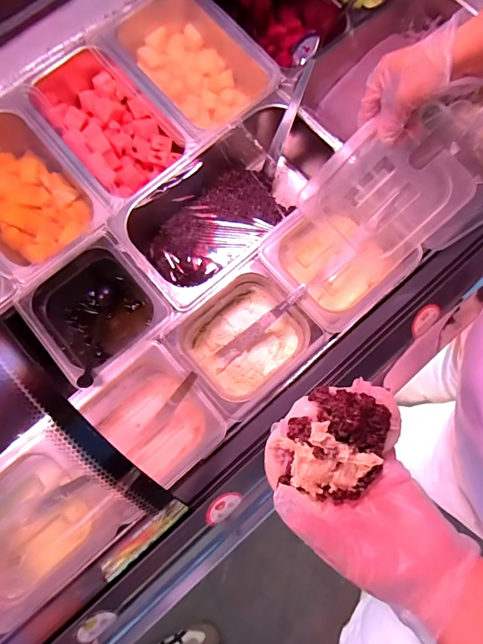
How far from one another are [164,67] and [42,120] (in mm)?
218

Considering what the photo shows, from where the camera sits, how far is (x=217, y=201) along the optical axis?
2.042 feet

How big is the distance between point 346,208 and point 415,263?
122 mm

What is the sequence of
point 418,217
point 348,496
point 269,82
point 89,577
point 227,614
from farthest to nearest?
1. point 227,614
2. point 269,82
3. point 418,217
4. point 89,577
5. point 348,496

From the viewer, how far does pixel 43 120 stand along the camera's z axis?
1.887 feet

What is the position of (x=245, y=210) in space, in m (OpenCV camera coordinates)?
(0.005, -0.169, 0.610)

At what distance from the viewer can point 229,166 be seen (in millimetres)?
651

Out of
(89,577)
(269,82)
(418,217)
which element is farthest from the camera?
(269,82)

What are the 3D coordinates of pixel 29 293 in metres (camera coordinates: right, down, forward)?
(-0.283, -0.038, 0.536)

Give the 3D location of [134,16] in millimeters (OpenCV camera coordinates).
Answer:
(-163, -465, 613)

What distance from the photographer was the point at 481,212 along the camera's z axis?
0.56 m

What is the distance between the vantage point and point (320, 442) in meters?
0.31

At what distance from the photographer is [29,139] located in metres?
0.65

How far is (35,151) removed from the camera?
658 millimetres

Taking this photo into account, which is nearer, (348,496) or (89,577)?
(348,496)

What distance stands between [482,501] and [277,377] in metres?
0.27

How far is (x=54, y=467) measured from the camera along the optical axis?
494 mm

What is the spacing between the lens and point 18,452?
0.49 m

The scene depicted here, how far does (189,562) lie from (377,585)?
340mm

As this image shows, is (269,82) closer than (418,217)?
No

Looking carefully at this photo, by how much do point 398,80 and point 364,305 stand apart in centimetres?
26.3

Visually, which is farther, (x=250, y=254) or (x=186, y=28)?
(x=186, y=28)

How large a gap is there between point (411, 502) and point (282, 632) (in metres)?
1.20
